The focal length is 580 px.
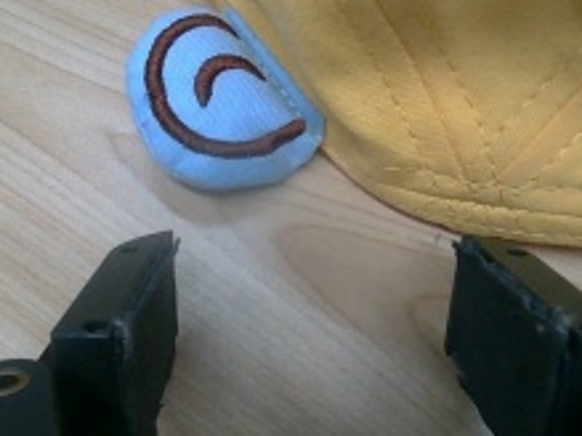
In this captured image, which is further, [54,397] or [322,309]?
[322,309]

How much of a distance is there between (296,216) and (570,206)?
0.052 metres

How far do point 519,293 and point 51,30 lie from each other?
5.25 inches

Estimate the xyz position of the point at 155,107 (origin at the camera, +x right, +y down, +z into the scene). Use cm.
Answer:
(-2.8, -2.2, 11.7)

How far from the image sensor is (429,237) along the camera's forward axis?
0.402ft

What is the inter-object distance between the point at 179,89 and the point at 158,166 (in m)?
0.020

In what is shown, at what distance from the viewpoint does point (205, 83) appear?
0.119 metres

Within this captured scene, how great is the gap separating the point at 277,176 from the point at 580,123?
57 millimetres

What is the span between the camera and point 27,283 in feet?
0.369

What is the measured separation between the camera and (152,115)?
117 millimetres

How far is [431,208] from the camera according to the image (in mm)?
118

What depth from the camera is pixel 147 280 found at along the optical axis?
79 millimetres

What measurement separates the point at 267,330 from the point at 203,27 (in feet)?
0.214

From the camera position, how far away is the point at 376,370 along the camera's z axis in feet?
0.349

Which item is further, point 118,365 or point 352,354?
point 352,354

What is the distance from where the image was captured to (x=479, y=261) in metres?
0.086

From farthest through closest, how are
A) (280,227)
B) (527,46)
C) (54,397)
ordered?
(280,227)
(527,46)
(54,397)

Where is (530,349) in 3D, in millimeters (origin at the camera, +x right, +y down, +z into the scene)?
(30, 17, 73)

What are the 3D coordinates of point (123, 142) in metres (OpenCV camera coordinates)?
(-0.039, -0.017, 0.133)

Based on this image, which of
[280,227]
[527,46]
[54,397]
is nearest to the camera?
[54,397]

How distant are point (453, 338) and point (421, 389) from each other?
1.1 centimetres

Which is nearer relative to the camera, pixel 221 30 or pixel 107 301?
pixel 107 301

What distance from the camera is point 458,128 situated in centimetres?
10.8
